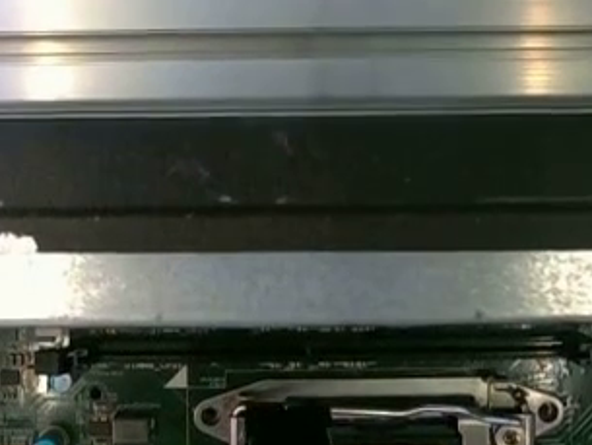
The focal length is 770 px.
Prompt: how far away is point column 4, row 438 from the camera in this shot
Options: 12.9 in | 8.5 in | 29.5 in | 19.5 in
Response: 8.5 in

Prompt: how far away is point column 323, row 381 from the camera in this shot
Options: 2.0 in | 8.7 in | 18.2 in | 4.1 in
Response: 8.7 in

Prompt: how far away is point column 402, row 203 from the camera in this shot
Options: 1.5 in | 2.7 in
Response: 2.7 in

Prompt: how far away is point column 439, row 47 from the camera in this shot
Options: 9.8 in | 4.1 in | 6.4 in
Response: 9.8 in

